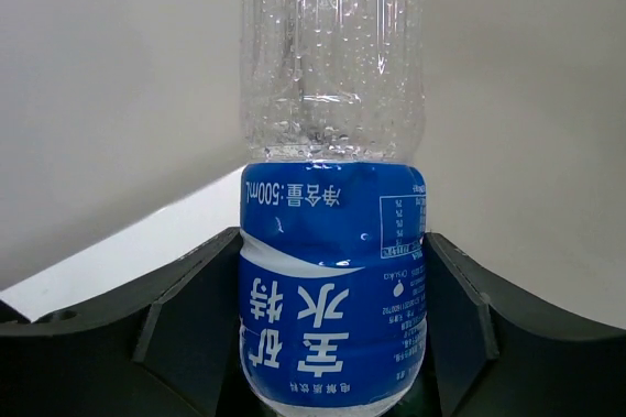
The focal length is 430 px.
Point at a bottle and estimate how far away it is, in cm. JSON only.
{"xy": [333, 211], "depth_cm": 11.2}
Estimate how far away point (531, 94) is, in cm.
39.2
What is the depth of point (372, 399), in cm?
11.3
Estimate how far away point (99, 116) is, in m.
0.607
